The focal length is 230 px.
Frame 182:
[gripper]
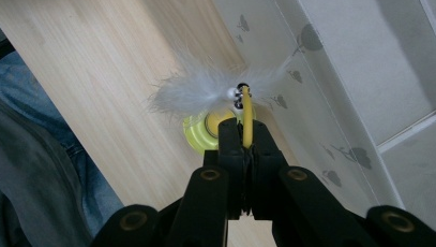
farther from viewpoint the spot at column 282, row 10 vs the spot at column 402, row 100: the spot at column 402, row 100
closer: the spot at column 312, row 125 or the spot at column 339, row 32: the spot at column 312, row 125
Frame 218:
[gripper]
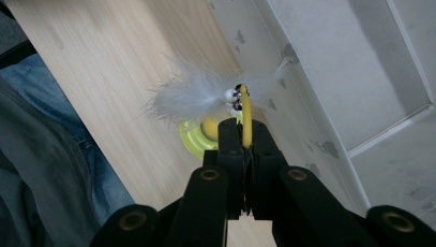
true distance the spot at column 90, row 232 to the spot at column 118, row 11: 37.9 cm
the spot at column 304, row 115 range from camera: 22.9 cm
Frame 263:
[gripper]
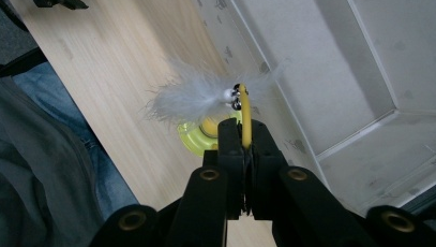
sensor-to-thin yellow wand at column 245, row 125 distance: 9.9 cm
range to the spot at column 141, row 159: 43.4 cm
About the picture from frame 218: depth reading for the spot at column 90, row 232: 41.0 cm
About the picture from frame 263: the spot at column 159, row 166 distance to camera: 43.7 cm
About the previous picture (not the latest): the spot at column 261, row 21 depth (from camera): 21.4 cm
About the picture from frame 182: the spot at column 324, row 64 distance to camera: 15.4 cm
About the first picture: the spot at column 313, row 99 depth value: 19.1 cm
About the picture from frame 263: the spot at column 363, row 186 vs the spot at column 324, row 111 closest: the spot at column 363, row 186
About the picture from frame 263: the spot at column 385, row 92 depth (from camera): 45.6 cm
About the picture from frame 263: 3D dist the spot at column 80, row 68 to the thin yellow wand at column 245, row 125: 41.8 cm
